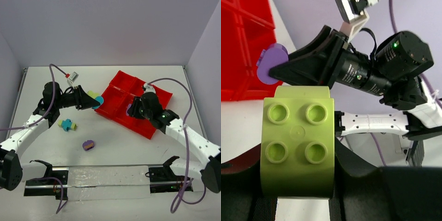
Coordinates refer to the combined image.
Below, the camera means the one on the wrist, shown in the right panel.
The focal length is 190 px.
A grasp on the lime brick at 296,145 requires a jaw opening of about 3.3 centimeters.
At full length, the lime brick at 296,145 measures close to 5.7 centimeters.
